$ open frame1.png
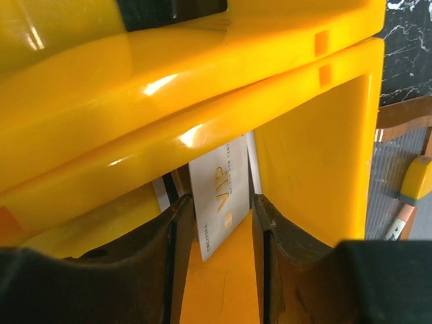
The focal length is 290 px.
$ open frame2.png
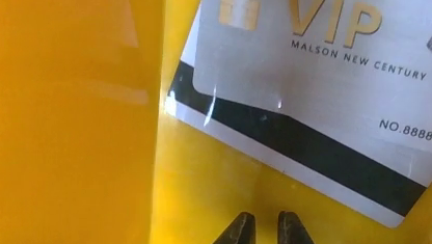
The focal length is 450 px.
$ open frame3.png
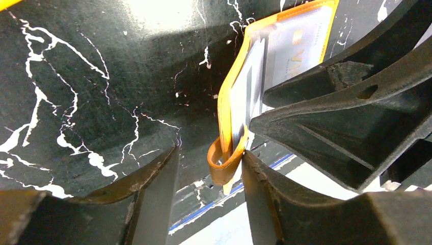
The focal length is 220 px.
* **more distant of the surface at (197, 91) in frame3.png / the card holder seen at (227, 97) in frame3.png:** The surface at (197, 91) in frame3.png
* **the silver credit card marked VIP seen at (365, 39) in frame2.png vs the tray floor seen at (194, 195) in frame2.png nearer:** The silver credit card marked VIP
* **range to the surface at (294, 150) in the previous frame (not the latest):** 13 centimetres
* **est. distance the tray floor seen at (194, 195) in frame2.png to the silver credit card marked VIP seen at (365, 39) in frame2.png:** 8 centimetres
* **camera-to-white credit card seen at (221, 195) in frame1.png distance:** 16 centimetres
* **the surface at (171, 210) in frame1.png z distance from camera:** 12 centimetres
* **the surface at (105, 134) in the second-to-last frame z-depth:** 13 centimetres
